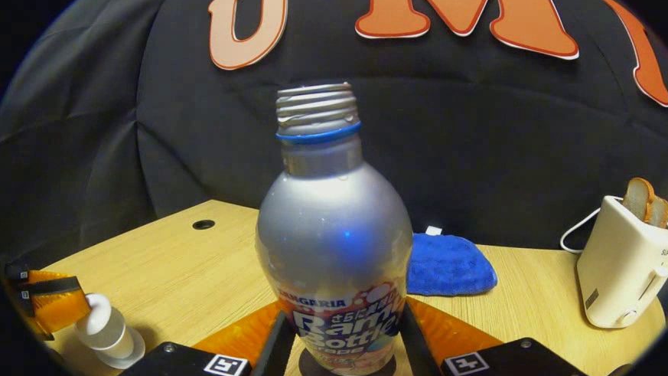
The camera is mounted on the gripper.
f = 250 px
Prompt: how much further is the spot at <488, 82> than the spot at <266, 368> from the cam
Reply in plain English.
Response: Approximately 18.8 cm.

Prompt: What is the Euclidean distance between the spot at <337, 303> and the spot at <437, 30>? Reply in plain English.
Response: Approximately 37.2 cm.

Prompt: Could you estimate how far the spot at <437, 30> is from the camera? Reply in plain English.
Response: Somewhere near 25.2 cm.

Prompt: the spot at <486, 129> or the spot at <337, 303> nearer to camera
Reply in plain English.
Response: The spot at <337, 303> sits closer.

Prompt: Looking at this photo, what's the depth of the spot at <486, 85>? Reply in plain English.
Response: Close to 25.8 cm.

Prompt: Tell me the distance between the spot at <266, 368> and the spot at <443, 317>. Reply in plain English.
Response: roughly 8.7 cm

